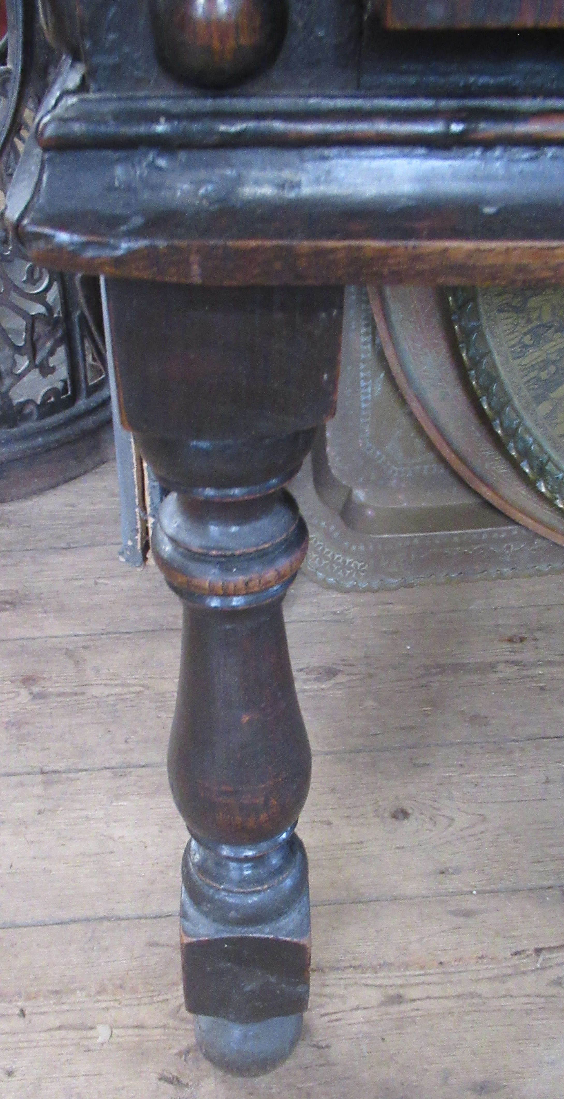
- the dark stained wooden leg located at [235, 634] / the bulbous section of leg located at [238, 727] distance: 50 millimetres.
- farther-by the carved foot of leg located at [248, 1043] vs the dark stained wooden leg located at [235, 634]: 121 millimetres.
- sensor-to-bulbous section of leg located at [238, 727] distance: 657 millimetres.
